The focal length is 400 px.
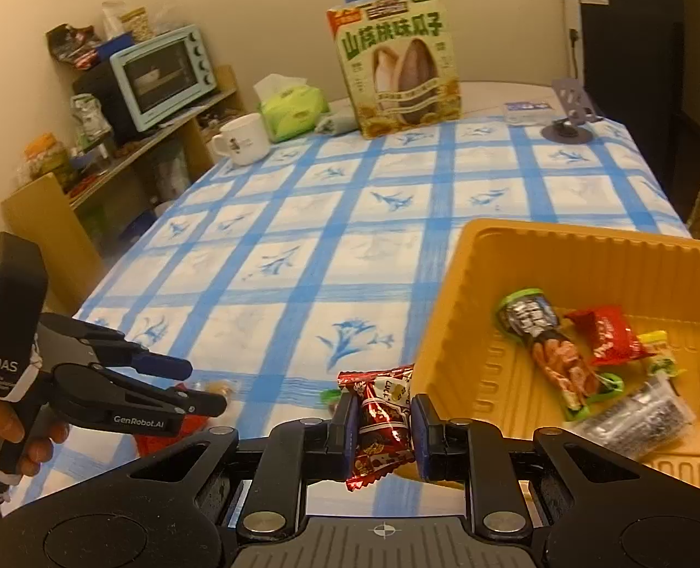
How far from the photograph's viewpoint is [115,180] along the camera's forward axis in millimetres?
1394

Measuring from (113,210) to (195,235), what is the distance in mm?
1060

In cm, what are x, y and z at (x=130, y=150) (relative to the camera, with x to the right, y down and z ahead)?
(-67.9, -41.3, 108.9)

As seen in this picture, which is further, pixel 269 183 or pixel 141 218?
pixel 141 218

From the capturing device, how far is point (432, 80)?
643 mm

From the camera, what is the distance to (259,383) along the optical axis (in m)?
0.330

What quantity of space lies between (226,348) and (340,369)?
12.1 cm

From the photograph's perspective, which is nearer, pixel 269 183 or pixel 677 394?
pixel 677 394

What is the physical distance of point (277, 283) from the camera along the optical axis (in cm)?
43.0

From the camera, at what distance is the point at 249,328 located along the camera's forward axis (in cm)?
38.7

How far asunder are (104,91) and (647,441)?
59.58 inches

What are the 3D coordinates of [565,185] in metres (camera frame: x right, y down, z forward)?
(0.262, -0.124, 0.445)

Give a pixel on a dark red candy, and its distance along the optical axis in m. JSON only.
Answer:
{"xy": [382, 420], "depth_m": 0.123}

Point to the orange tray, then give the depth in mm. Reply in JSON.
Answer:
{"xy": [593, 256], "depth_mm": 275}

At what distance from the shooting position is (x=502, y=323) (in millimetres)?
299

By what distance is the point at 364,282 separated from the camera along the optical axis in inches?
15.53

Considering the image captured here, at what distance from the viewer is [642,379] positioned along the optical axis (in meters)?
0.231

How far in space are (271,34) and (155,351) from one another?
1335 millimetres

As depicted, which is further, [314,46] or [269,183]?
[314,46]
